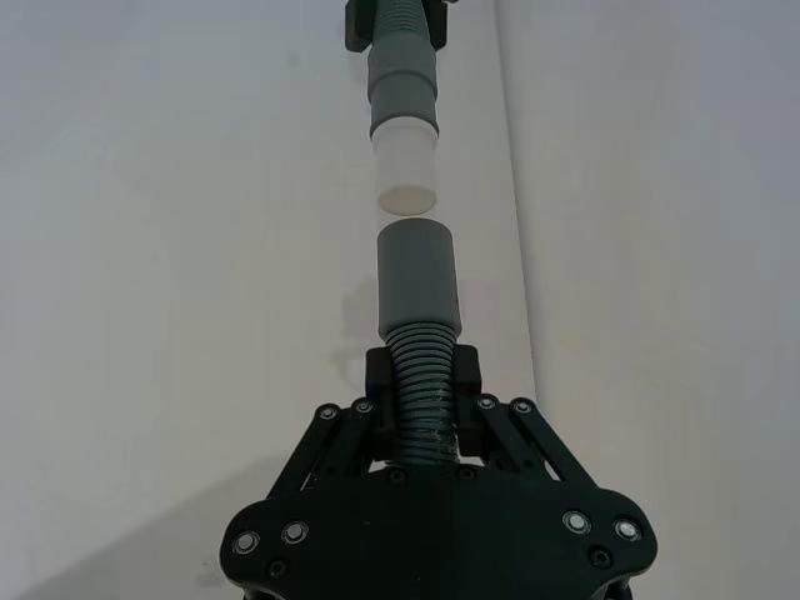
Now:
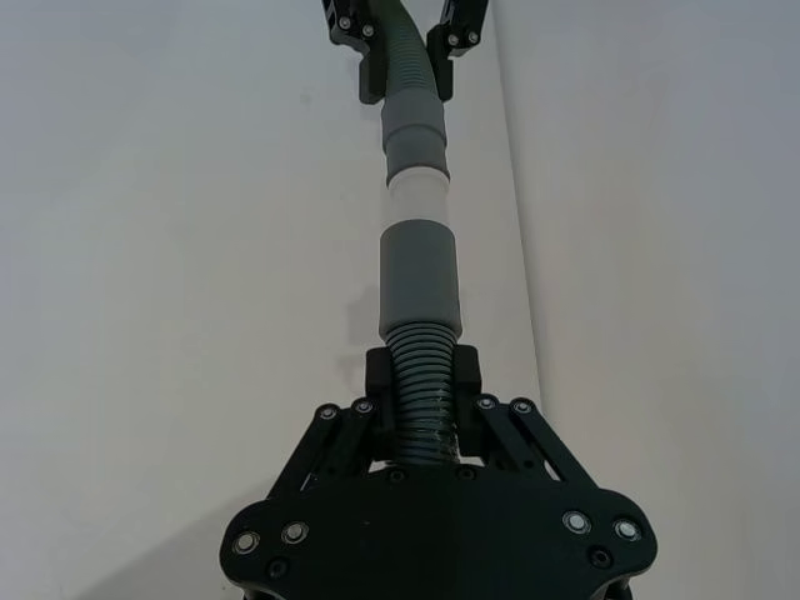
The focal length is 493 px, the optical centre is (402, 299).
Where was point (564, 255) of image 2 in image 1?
[562, 247]
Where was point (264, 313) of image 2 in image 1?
[255, 302]
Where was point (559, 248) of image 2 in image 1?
[557, 239]
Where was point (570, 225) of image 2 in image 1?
[569, 216]
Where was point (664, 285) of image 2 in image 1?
[664, 279]
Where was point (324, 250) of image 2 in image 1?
[317, 239]
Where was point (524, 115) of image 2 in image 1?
[524, 103]
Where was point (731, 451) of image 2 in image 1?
[730, 449]
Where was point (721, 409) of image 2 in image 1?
[721, 405]
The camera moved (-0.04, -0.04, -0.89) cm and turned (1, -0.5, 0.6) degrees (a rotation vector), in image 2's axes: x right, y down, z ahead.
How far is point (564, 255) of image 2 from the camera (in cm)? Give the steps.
Match in image 1: (562, 247)
Lens distortion: small
Corrected for the turn = (562, 247) rotated by (-1, 0.5, -0.6) degrees = (566, 254)
Shift in x = 566 - 564 = 2 px, too small to triangulate
Depth by eye ≈ 43.7 cm
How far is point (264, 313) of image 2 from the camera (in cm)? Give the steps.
Match in image 1: (255, 302)
Lens distortion: small
Corrected for the turn = (255, 302) rotated by (-1, 0.5, -0.6) degrees = (260, 312)
Shift in x = 260 - 264 = -4 px, too small to triangulate
Depth by eye ≈ 36.8 cm
